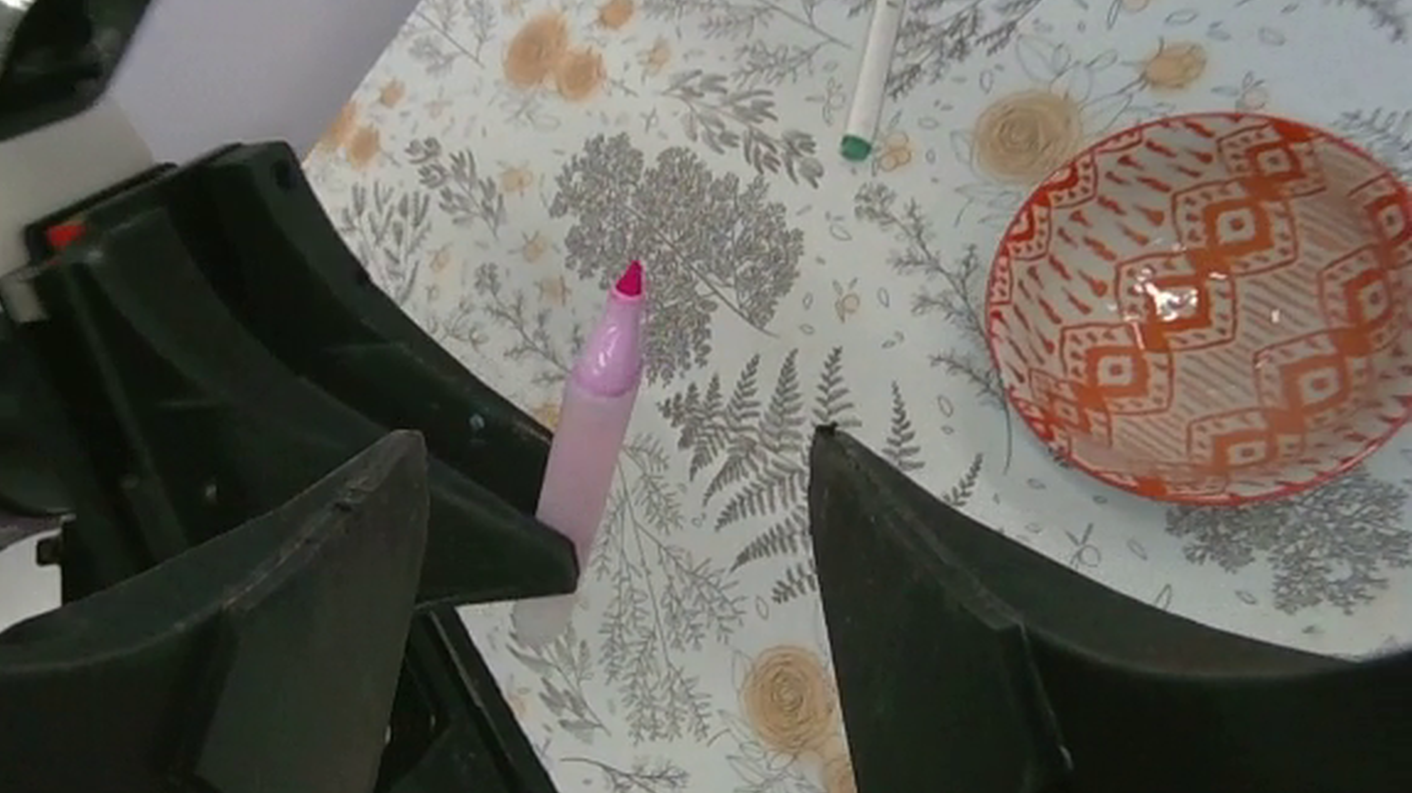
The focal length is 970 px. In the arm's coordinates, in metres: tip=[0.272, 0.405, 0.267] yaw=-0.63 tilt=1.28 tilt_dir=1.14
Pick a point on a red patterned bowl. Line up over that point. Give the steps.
Red patterned bowl: at (1202, 283)
Going straight down, the gripper lands at: (1014, 579)
Offset right in the image: about 0.076 m
Offset up in the image: about 0.090 m
Image right, in the arm's axes = (cos(yaw), sin(yaw)) = (cos(-0.63), sin(-0.63)) = (0.808, -0.589)
Image up, in the arm's axes = (-sin(yaw), cos(yaw)) = (0.589, 0.808)
Move = offset right * image right + offset up * image up = 0.076 * (0.808, -0.589) + 0.090 * (0.589, 0.808) = (0.114, 0.028) m
Goal = tip + move = (0.272, 0.405) + (0.114, 0.028) = (0.386, 0.433) m
Distance to move = sqrt(0.114^2 + 0.028^2) = 0.117 m
Lined up to begin with (within 0.02 m)? 0.117 >= 0.02, so no
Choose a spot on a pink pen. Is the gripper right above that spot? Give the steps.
Pink pen: at (607, 374)
Going straight down, the gripper lands at: (1014, 579)
Offset right in the image: about -0.024 m
Offset up in the image: about 0.025 m
Image right, in the arm's axes = (cos(yaw), sin(yaw)) = (cos(-0.63), sin(-0.63)) = (0.808, -0.589)
Image up, in the arm's axes = (-sin(yaw), cos(yaw)) = (0.589, 0.808)
Move = offset right * image right + offset up * image up = -0.024 * (0.808, -0.589) + 0.025 * (0.589, 0.808) = (-0.005, 0.034) m
Goal = tip + move = (0.272, 0.405) + (-0.005, 0.034) = (0.267, 0.439) m
Distance to move = sqrt((-0.005)^2 + 0.034^2) = 0.034 m
Lined up (within 0.02 m)? 0.034 >= 0.02, so no
